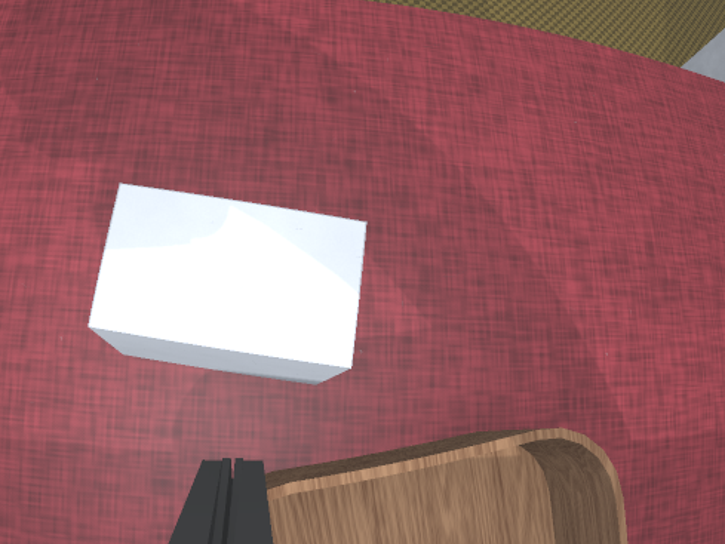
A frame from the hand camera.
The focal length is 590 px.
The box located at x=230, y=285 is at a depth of 22 cm.
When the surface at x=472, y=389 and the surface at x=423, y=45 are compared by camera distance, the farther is the surface at x=423, y=45.
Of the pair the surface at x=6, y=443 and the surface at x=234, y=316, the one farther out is the surface at x=6, y=443.
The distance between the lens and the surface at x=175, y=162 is 31 cm.
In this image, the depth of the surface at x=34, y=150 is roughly 29 cm.
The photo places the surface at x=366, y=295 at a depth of 32 cm.
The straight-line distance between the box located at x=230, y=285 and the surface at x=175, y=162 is 13 cm.
